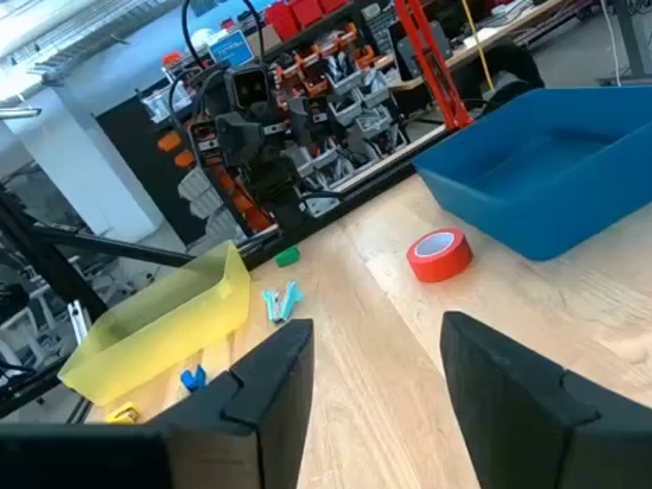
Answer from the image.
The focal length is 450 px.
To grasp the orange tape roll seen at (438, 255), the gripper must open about 0.058 meters.
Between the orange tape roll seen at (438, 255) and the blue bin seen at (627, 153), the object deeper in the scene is the orange tape roll.
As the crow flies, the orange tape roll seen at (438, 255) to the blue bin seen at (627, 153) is 0.172 meters.
